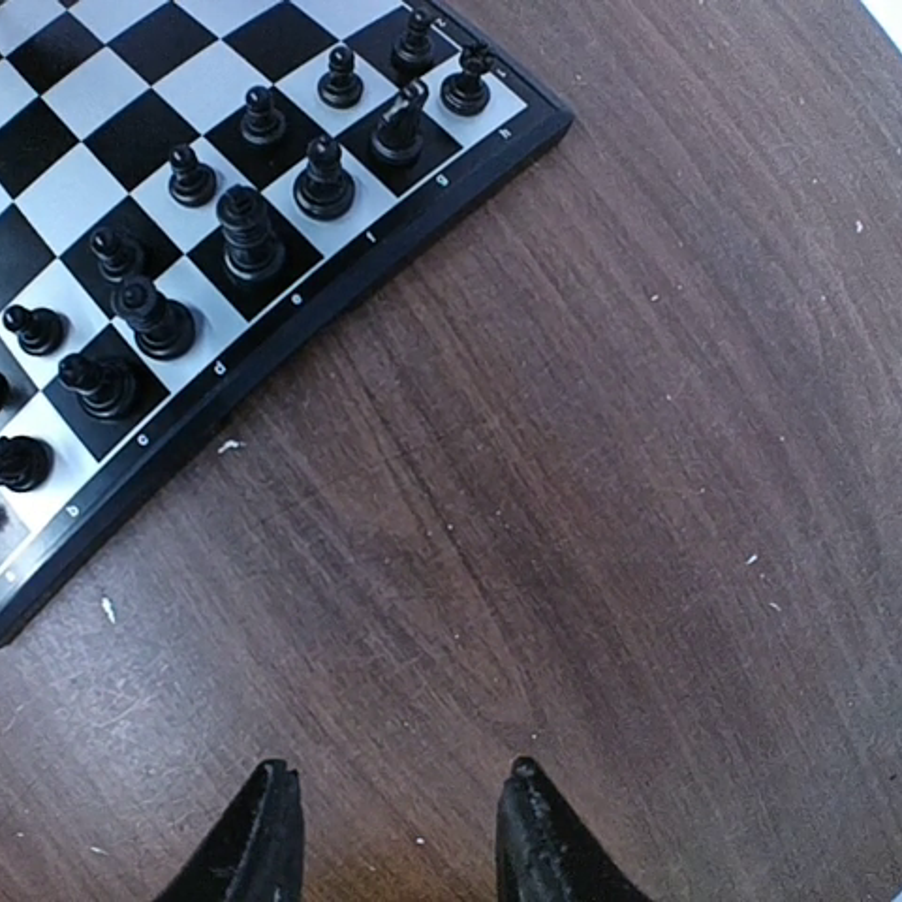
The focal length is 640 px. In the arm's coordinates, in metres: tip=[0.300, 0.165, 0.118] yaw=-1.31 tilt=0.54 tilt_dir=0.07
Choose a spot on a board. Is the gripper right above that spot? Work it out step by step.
Board: at (14, 126)
Where the gripper would land: (360, 655)
Error right in the image ~ -0.128 m
Error up in the image ~ 0.185 m
Image right, in the arm's axes = (cos(yaw), sin(yaw)) = (cos(-1.31), sin(-1.31)) = (0.258, -0.966)
Image up, in the arm's axes = (-sin(yaw), cos(yaw)) = (0.966, 0.258)
Move = error right * image right + error up * image up = -0.128 * (0.258, -0.966) + 0.185 * (0.966, 0.258) = (0.146, 0.171) m
Target = tip + move = (0.300, 0.165) + (0.146, 0.171) = (0.446, 0.336) m
Distance to move = sqrt(0.146**2 + 0.171**2) = 0.225 m
Lined up (within 0.02 m)? 0.225 >= 0.02, so no
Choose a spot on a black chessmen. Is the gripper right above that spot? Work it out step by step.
Black chessmen: at (324, 188)
Where the gripper would land: (360, 655)
Error right in the image ~ -0.011 m
Error up in the image ~ 0.144 m
Image right, in the arm's axes = (cos(yaw), sin(yaw)) = (cos(-1.31), sin(-1.31)) = (0.258, -0.966)
Image up, in the arm's axes = (-sin(yaw), cos(yaw)) = (0.966, 0.258)
Move = error right * image right + error up * image up = -0.011 * (0.258, -0.966) + 0.144 * (0.966, 0.258) = (0.136, 0.048) m
Target = tip + move = (0.300, 0.165) + (0.136, 0.048) = (0.436, 0.213) m
Distance to move = sqrt(0.136**2 + 0.048**2) = 0.144 m
Lined up (within 0.02 m)? 0.144 >= 0.02, so no
